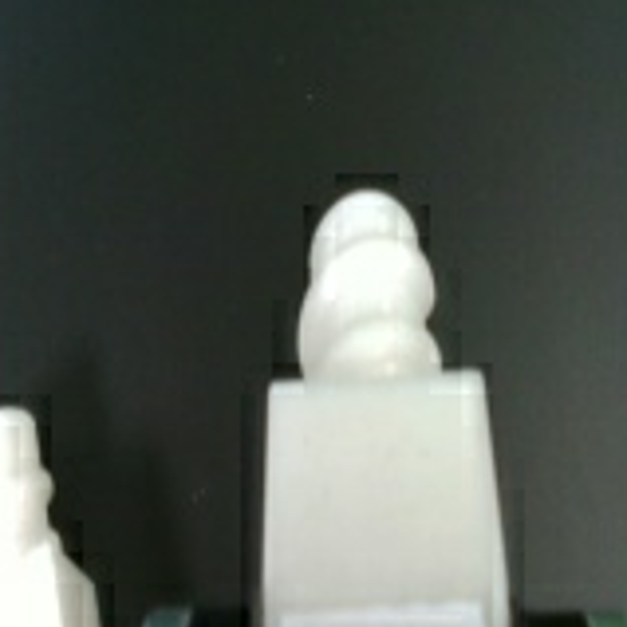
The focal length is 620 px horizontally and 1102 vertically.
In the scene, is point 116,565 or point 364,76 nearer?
point 116,565

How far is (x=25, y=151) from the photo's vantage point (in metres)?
0.202

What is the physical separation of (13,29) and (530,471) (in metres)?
0.184

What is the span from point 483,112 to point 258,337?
0.085 m

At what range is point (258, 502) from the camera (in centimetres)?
17.3

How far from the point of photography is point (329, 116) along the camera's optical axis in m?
0.204

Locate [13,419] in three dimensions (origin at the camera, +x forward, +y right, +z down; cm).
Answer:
(15.5, -7.2, 1.5)

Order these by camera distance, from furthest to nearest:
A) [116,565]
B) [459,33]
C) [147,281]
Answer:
[459,33]
[147,281]
[116,565]

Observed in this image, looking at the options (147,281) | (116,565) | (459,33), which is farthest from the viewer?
(459,33)

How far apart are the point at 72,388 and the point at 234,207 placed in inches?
2.19

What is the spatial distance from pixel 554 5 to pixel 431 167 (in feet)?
0.192

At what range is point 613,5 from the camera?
0.700 ft

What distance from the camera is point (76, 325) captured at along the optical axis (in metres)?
0.187

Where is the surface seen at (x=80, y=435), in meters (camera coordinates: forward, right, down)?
(0.179, -0.065, 0.019)

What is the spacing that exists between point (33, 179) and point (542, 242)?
0.521ft

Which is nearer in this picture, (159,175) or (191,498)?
(191,498)

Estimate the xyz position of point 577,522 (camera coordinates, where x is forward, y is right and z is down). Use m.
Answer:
(0.170, 0.073, 0.033)

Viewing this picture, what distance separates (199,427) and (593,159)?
0.436 feet

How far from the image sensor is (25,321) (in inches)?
7.38

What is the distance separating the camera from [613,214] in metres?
0.193

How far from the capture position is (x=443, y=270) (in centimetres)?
19.0

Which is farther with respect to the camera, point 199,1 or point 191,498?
point 199,1

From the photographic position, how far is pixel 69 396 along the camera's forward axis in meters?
0.182
